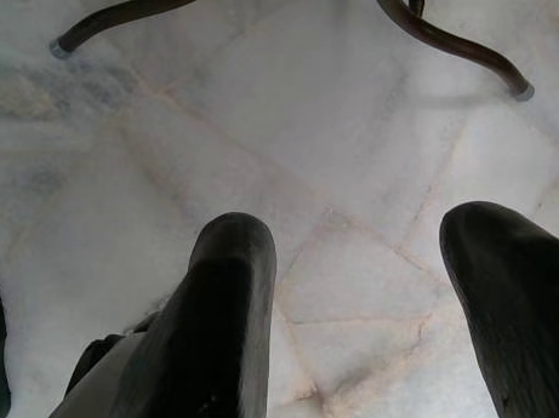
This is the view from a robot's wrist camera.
Tell me the distance between the surface at (192, 216) and the surface at (347, 49). Use centimetres. Use a full sentence.
The surface at (192, 216) and the surface at (347, 49) sit about 30.6cm from each other.
Does the surface at (4, 26) sit beyond the 120cm mark from the camera?
No.
Depth of the surface at (130, 162) from the viewer in centimetres? Use a full sentence.
From the lens, the surface at (130, 162) is about 64.1cm away.
the camera and the surface at (290, 366) less than 100cm apart?
Yes.
